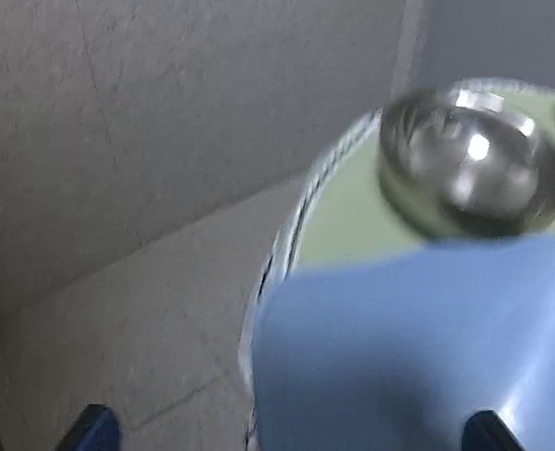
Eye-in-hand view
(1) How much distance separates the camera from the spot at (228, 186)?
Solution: 153.0 centimeters
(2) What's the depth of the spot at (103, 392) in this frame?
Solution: 110.0 centimeters
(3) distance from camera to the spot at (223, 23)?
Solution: 113.2 centimeters
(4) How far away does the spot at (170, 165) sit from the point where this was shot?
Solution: 133.8 centimeters
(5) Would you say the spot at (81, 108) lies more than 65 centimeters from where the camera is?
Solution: yes
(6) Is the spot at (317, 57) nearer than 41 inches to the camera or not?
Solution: no
